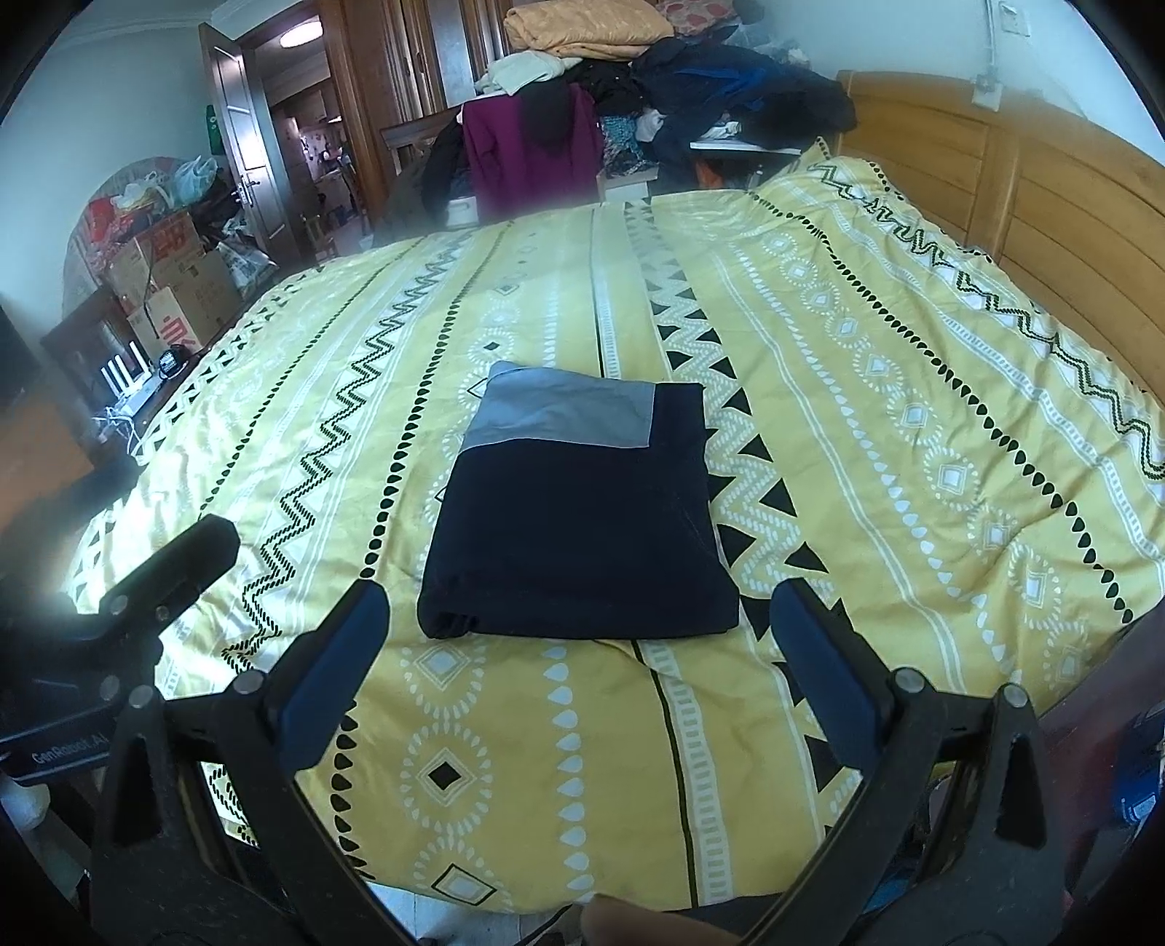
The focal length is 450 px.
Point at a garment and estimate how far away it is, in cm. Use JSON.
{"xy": [572, 520], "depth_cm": 36.0}
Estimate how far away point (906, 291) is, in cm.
52.0
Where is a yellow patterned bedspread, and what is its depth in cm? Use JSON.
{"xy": [919, 448], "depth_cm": 39.0}
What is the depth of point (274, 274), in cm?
159.6
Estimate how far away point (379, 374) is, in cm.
60.7
